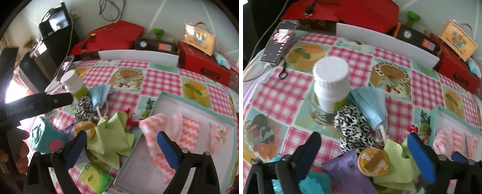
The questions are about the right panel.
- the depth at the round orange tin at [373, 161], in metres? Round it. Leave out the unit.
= 0.16
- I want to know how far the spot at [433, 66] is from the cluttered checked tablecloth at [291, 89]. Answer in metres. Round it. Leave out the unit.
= 0.48
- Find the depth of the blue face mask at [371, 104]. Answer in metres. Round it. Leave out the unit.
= 0.21
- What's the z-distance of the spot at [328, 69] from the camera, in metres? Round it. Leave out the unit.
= 0.15
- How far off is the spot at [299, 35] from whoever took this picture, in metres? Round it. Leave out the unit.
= 0.33
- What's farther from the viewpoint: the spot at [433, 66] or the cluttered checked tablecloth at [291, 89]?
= spot at [433, 66]
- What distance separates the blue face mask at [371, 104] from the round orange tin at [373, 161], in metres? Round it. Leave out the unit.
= 0.10
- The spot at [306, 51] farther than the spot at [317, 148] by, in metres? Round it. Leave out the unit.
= 0.20
